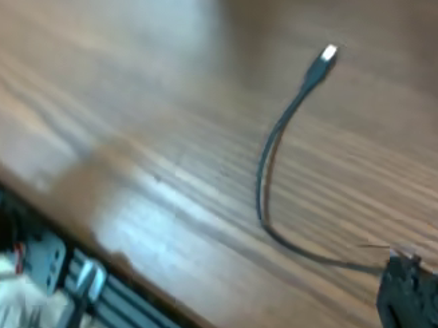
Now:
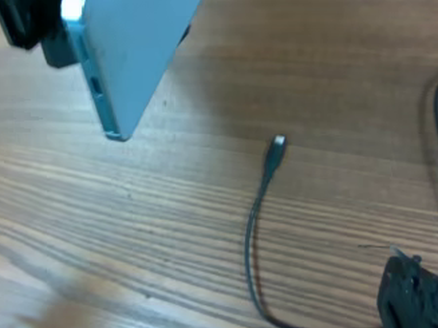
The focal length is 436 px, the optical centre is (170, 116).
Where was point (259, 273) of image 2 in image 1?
[269, 186]
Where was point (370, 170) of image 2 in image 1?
[423, 110]
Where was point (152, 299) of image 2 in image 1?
[162, 183]
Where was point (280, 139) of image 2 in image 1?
[330, 52]
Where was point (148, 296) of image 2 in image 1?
[158, 180]
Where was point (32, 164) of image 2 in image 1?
[72, 27]
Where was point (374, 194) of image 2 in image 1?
[418, 137]
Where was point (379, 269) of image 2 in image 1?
[397, 214]
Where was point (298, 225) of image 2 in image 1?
[323, 149]
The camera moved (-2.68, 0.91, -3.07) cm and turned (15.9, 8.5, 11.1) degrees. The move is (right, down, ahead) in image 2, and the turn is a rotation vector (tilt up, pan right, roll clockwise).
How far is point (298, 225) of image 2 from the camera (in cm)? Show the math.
In image 1: (323, 149)
Lens distortion: small
Corrected for the turn = (323, 149) rotated by (-15.9, -8.5, -11.1) degrees = (275, 247)
Disparity in x = 275 - 298 = -23 px
Pixels from centre = 275 - 170 = 105 px
Depth = (focal length * move right - pixels from centre * move ahead) / disparity = (436 * (-2.68) - 105 * (-3.07)) / (-23) = (-1168.48 - (-322.35)) / (-23) = -846.13 / (-23) = 36.8 cm
